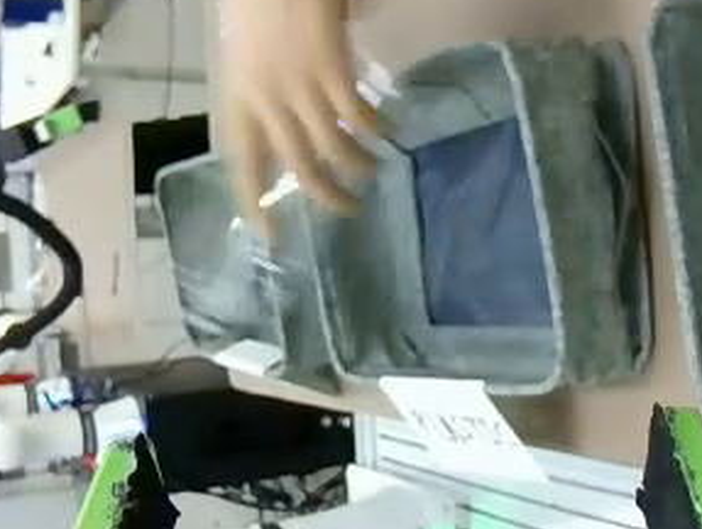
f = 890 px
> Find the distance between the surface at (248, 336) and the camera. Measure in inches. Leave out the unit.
42.4
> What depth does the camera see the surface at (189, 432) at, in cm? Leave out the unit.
191.5
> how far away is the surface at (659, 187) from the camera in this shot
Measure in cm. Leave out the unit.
53.8
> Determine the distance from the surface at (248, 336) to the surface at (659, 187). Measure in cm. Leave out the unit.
64.0
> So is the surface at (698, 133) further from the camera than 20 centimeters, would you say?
Yes
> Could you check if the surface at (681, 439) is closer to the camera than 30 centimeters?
Yes
